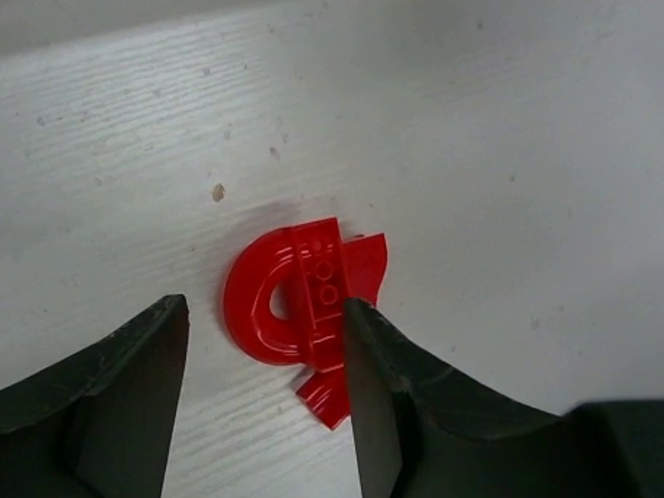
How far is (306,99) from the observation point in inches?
7.90

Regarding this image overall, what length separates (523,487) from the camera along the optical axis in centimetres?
4.7

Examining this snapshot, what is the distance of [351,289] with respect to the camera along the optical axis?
0.188 metres

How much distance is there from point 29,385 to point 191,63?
129 millimetres

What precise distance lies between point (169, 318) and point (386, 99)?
12.7 cm

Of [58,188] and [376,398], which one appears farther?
[58,188]

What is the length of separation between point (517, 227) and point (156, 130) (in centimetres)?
14.8

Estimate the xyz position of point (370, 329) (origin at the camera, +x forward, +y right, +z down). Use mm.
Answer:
(117, 8, 17)

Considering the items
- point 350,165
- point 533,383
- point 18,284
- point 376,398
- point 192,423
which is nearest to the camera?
point 376,398

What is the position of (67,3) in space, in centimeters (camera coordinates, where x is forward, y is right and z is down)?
(16.8, -8.1, -7.5)

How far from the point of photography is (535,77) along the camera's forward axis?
0.800ft

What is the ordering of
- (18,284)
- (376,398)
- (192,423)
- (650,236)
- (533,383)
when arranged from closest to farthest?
(376,398)
(18,284)
(192,423)
(533,383)
(650,236)

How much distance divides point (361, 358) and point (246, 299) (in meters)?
0.071

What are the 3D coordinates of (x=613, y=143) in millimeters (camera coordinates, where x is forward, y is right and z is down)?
(262, 126, -47)

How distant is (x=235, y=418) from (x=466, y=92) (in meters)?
0.152

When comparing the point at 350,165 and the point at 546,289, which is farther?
the point at 546,289

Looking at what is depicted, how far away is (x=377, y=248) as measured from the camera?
0.195 m

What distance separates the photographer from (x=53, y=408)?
7.5cm

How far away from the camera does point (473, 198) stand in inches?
9.06

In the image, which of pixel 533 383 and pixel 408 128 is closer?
pixel 408 128

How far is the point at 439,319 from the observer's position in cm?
22.3

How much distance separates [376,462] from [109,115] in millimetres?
132

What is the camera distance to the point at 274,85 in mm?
196
